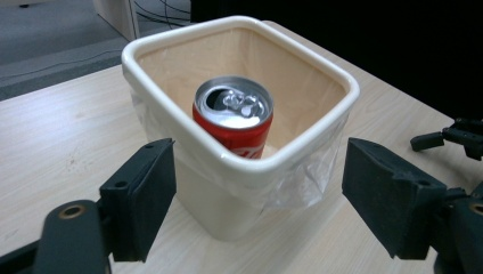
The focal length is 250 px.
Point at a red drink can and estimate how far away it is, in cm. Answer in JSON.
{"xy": [235, 117], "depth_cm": 16.2}
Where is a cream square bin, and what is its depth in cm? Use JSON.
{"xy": [239, 166], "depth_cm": 14.1}
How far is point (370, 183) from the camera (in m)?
0.081
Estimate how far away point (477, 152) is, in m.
0.318
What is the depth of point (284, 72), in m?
0.269
